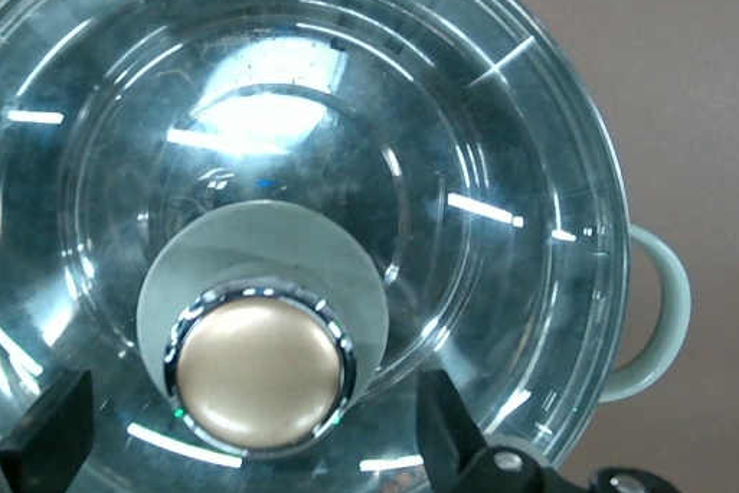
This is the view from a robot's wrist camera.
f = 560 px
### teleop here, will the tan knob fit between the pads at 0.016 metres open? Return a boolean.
false

